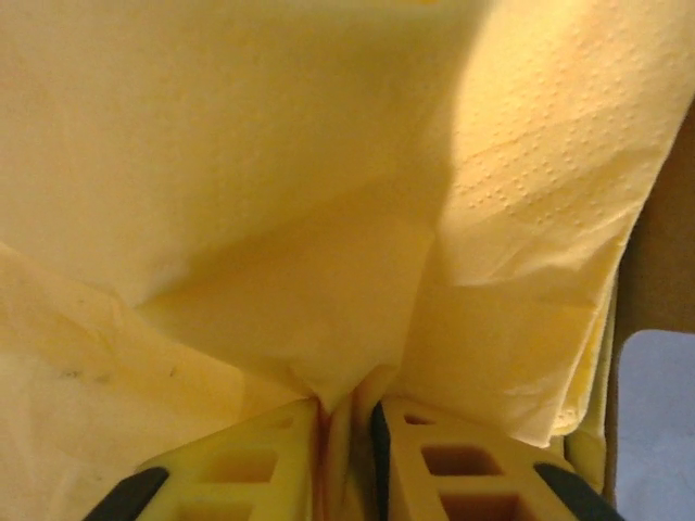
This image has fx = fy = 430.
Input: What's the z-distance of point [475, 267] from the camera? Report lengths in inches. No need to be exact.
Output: It's about 3 inches away.
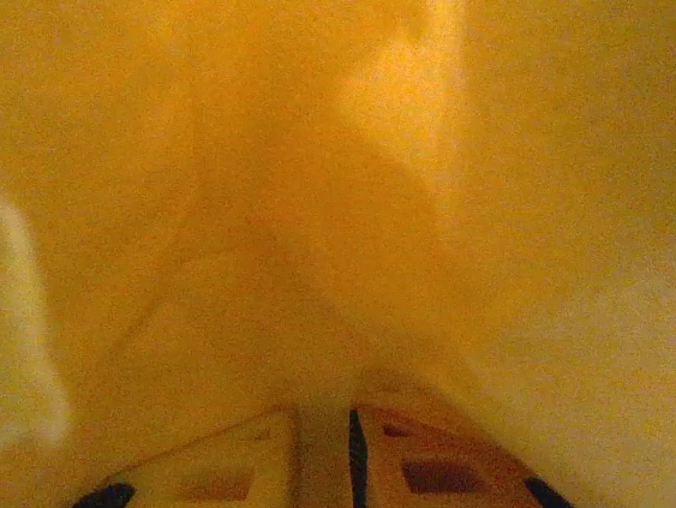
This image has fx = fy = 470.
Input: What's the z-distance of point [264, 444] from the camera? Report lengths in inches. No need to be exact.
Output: It's about 3 inches away.
